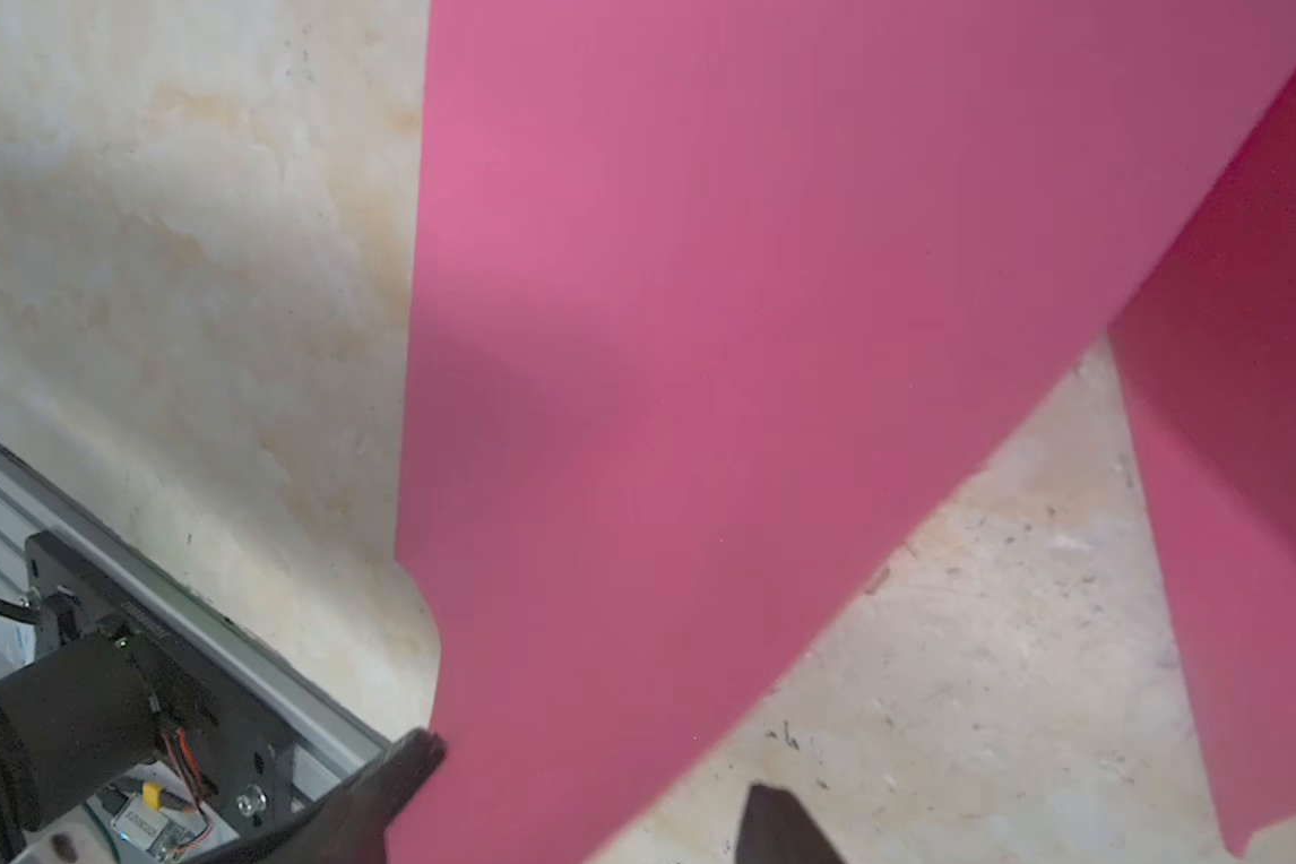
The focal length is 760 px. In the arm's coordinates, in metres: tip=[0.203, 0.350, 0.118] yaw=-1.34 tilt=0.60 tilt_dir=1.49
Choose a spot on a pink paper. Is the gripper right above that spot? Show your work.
Pink paper: pixel (820, 161)
Going straight down, the gripper lands at: (814, 492)
Gap right in the picture ≈ -0.004 m
Gap up in the picture ≈ 0.070 m
Picture right, in the arm's axes = (cos(yaw), sin(yaw)) = (cos(-1.34), sin(-1.34)) = (0.229, -0.973)
Picture up, in the arm's axes = (-sin(yaw), cos(yaw)) = (0.973, 0.229)
Move = gap right × picture right + gap up × picture up = -0.004 × (0.229, -0.973) + 0.070 × (0.973, 0.229) = (0.067, 0.020) m
New position = tip + move = (0.203, 0.350) + (0.067, 0.020) = (0.270, 0.370) m
Length of the move = √(0.067² + 0.020²) = 0.070 m
Lined up (within 0.02 m)? 0.070 ≥ 0.02, so no
